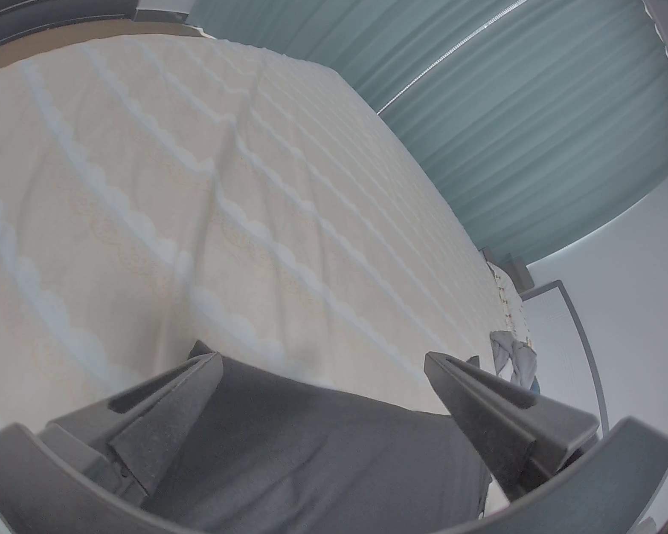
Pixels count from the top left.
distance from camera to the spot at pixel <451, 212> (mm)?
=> Approximately 1078 millimetres.
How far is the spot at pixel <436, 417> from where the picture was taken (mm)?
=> Looks like 243 millimetres.
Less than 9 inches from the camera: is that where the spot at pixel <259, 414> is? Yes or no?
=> Yes
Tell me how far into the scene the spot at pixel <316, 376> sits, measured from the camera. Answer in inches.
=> Its depth is about 6.6 inches.
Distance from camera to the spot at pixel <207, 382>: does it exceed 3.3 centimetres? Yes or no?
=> Yes
